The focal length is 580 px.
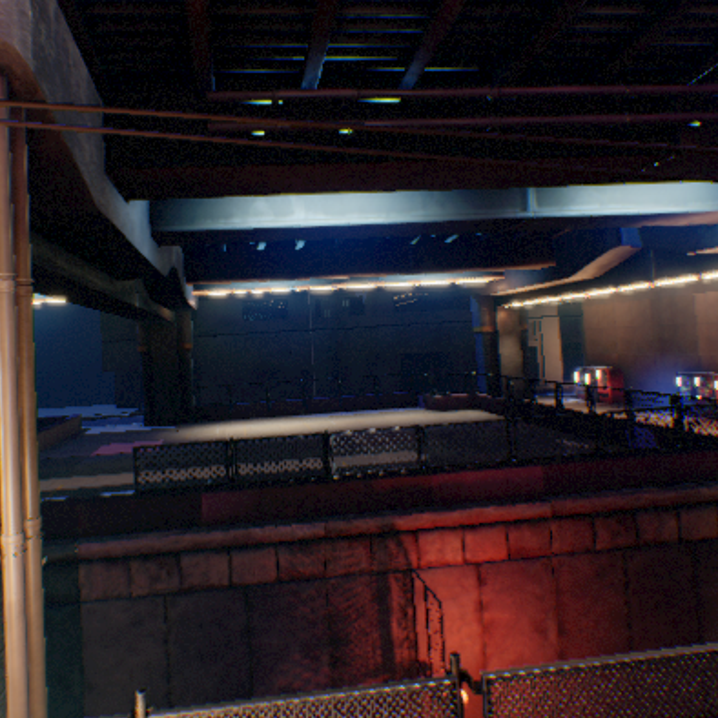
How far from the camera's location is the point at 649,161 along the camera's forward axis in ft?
38.7

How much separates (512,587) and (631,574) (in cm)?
332

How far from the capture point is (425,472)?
52.3 feet

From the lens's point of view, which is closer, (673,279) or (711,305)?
(673,279)

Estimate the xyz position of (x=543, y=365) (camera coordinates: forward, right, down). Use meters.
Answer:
(52.38, 15.47, 0.32)

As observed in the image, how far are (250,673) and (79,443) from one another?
18.8 meters

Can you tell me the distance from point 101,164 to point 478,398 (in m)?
29.3

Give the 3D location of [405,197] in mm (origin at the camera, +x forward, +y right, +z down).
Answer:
(15977, 1204, -4470)

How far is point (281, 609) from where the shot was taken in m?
15.0

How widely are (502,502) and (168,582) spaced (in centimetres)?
877

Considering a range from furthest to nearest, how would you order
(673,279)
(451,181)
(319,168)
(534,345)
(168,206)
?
1. (534,345)
2. (673,279)
3. (168,206)
4. (451,181)
5. (319,168)

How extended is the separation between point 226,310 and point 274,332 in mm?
4256

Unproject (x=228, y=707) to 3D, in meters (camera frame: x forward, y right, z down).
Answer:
(4.10, -0.92, 2.37)

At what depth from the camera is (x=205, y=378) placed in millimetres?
46108

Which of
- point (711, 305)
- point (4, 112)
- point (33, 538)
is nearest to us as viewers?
point (4, 112)

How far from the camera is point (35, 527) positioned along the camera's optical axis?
6.25 m

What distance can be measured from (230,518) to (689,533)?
1239cm

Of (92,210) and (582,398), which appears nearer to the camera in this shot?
(92,210)

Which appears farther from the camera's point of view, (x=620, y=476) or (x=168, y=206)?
(x=620, y=476)

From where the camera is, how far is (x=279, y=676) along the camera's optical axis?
15.1 metres

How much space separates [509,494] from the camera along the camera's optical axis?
16445mm

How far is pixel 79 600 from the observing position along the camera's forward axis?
45.6ft

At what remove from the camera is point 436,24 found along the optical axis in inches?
329
